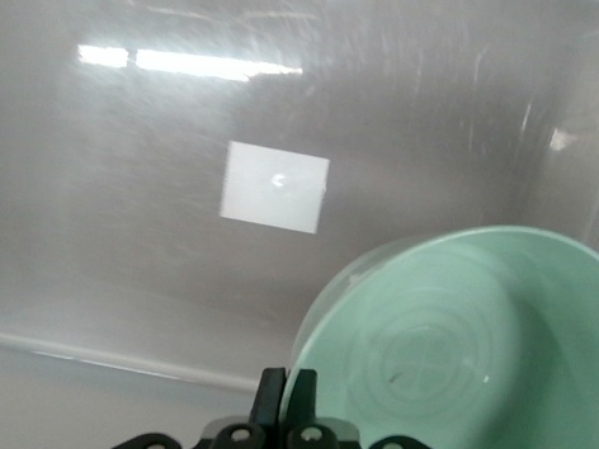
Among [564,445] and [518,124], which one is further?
[518,124]

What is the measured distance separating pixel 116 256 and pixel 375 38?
0.16 meters

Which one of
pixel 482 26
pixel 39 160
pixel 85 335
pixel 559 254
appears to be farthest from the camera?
pixel 85 335

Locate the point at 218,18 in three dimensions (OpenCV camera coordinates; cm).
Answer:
(-3.4, -8.8, 21.3)

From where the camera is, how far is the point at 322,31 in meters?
0.21

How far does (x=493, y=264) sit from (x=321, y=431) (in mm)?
90

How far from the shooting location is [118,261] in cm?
24.4

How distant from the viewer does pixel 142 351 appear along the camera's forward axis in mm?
256

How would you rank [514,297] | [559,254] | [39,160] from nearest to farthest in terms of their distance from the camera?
1. [559,254]
2. [514,297]
3. [39,160]

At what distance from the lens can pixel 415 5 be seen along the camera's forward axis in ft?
0.68

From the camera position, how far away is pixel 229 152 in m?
0.23

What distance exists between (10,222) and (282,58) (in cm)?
15.2

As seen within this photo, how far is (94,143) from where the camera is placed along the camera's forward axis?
0.23 meters

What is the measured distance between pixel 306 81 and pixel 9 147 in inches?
5.55

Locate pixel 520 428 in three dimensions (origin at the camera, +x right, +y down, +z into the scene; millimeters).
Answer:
(81, 75, 175)

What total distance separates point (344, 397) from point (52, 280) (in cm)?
15.9

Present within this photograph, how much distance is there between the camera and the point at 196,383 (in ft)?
0.85

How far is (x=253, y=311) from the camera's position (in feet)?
0.81

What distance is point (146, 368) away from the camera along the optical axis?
0.26m

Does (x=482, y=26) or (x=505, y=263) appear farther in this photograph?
(x=482, y=26)

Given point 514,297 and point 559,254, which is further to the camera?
point 514,297

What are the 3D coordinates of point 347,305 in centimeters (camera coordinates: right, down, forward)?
(1.7, 2.9, 17.6)
